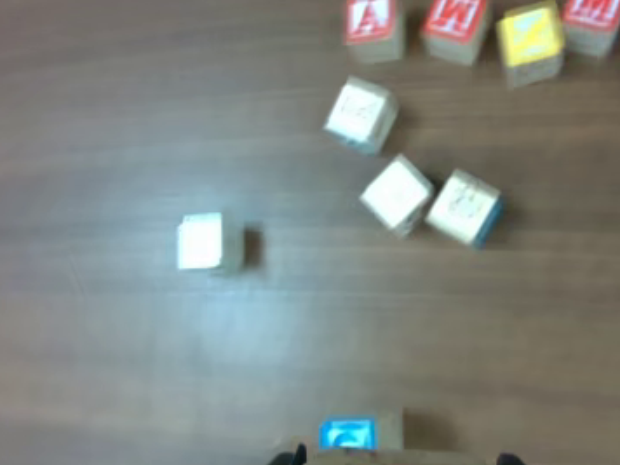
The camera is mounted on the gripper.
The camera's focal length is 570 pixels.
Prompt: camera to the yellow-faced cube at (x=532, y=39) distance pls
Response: 32.3 cm

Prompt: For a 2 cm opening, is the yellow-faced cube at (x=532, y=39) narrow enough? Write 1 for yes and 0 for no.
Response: 0

